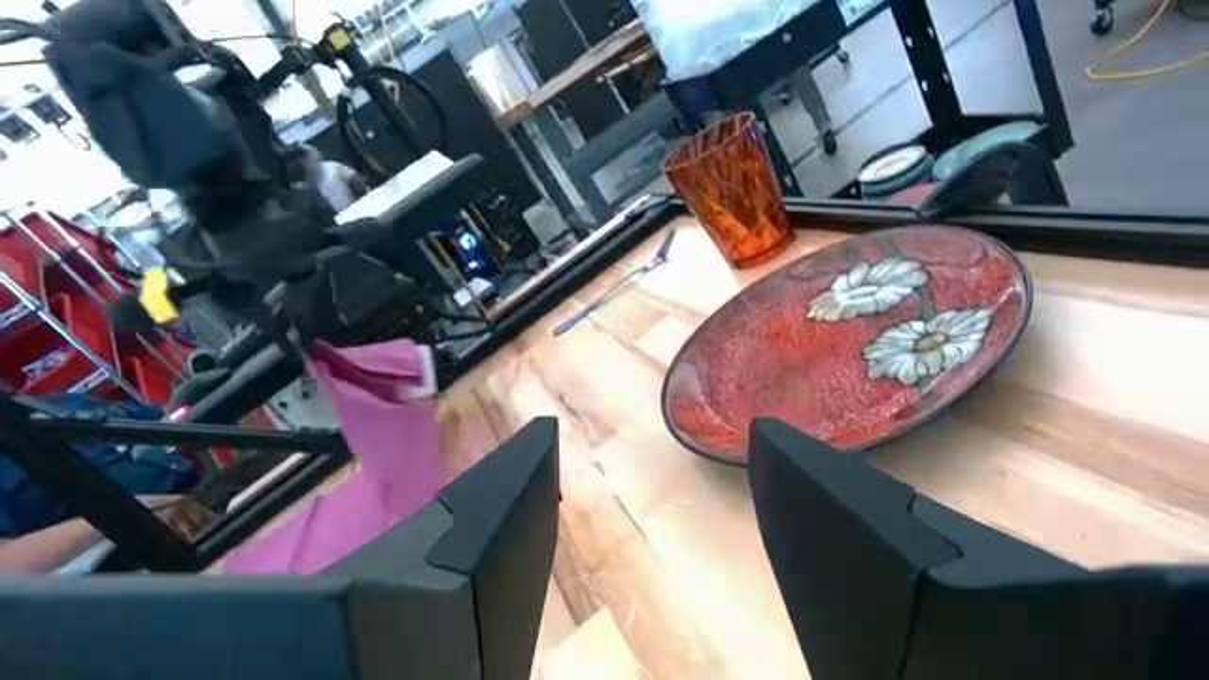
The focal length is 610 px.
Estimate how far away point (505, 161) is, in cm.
348.0
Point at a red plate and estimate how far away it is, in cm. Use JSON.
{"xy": [858, 339], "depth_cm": 37.1}
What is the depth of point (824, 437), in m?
0.318
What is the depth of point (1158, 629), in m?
0.037
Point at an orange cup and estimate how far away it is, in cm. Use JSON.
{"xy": [720, 172], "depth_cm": 53.3}
